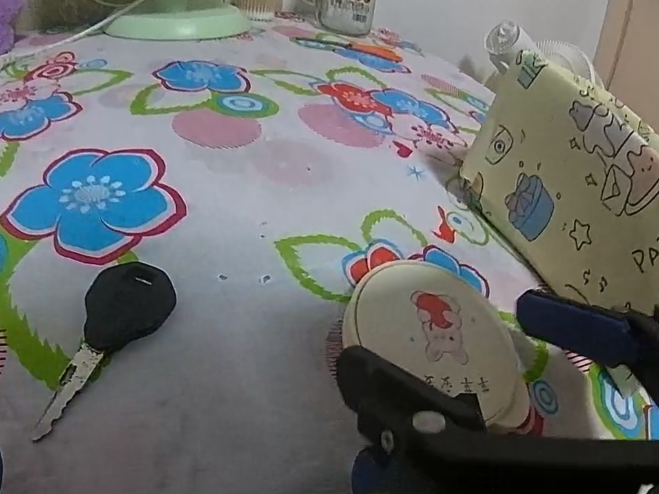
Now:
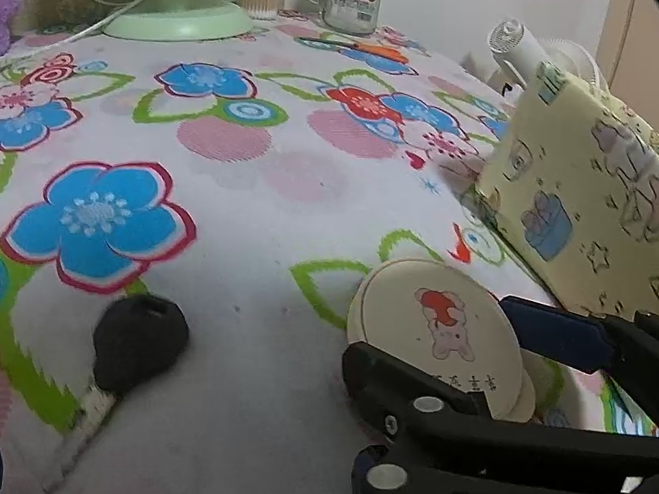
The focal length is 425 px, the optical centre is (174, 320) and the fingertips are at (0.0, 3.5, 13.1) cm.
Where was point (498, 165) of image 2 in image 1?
[480, 150]
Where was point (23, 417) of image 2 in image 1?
[16, 374]
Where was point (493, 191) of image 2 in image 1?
[477, 175]
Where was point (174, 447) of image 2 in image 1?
[160, 401]
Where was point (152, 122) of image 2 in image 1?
[148, 114]
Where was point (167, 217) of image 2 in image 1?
[159, 197]
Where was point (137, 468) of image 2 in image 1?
[123, 419]
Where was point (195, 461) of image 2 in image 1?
[180, 415]
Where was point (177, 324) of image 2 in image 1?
[164, 291]
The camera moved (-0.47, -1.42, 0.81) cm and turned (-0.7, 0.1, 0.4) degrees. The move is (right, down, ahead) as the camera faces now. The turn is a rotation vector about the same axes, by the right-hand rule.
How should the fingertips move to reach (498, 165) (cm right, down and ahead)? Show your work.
Match in image 1: (480, 150)
Lens distortion: too large to triangulate
Depth ≈ 16.2 cm
Right of the camera ≈ 16.9 cm
Down from the camera ≈ -8.1 cm
Offset = (right, down, depth) - fingertips = (16.9, -8.1, 16.2) - (0.0, 3.5, 13.1) = (16.9, -11.6, 3.1) cm
Between the fingers? no
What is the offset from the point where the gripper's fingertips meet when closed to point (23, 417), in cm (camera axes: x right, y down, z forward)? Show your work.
Match in image 1: (16, 374)
Lens distortion: too large to triangulate
Depth ≈ 12.7 cm
Right of the camera ≈ -4.8 cm
Down from the camera ≈ 3.1 cm
Offset = (right, down, depth) - fingertips = (-4.8, 3.1, 12.7) - (0.0, 3.5, 13.1) = (-4.8, -0.4, -0.4) cm
Between the fingers? maybe
